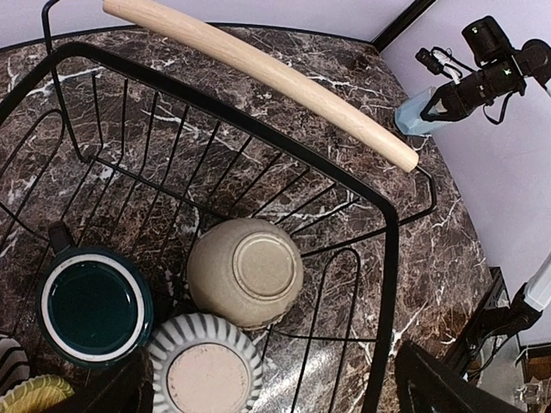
Query: depth from camera for the dark teal mug located at (95, 303)
I need it in cm. Round it. Number only.
Result: 16
Query: Determine the left-right offset of the dark teal mug located at (95, 303) from the fingertips. I need it in cm. Round it. Number only. Positive means right.
Result: -11
